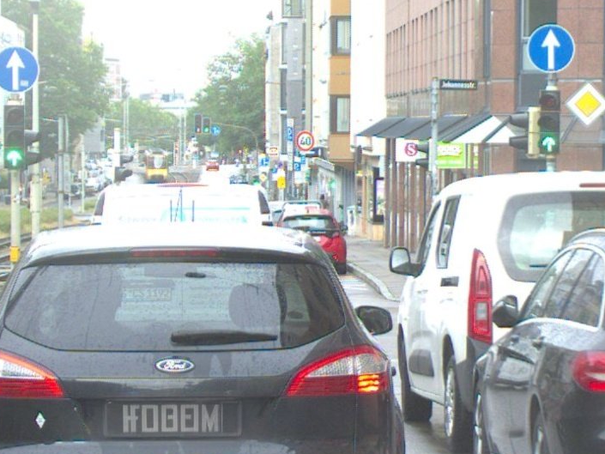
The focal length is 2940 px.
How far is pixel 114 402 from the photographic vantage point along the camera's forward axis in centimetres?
1053

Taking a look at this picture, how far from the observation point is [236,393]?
416 inches

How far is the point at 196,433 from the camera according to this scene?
416 inches

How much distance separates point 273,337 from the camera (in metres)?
10.6

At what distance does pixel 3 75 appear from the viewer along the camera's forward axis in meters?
37.4

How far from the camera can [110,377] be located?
10.6 meters

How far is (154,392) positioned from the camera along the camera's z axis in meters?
10.5

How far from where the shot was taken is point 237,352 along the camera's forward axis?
34.8 feet

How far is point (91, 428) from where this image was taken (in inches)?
413

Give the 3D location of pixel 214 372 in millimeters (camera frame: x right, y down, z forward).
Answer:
(-319, 520, 10576)
